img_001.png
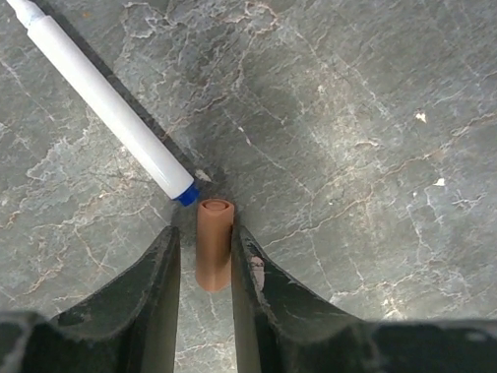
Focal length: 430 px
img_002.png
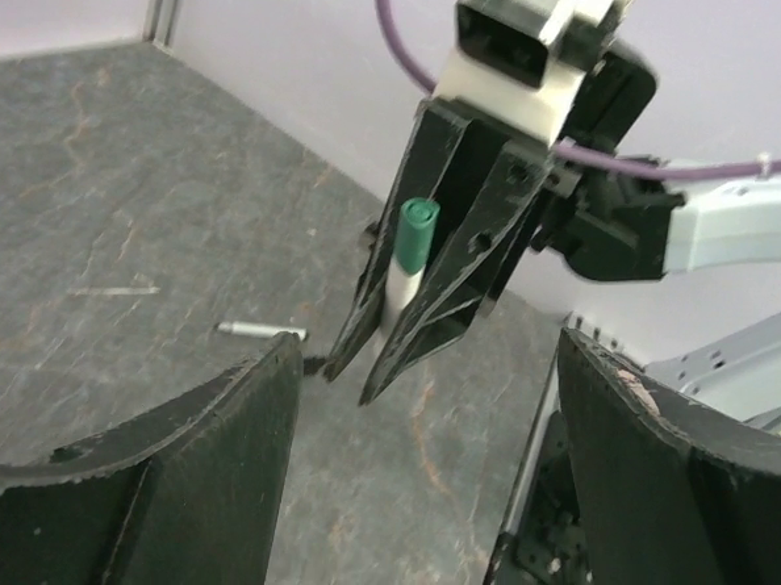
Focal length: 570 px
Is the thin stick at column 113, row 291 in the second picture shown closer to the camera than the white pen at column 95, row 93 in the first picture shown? no
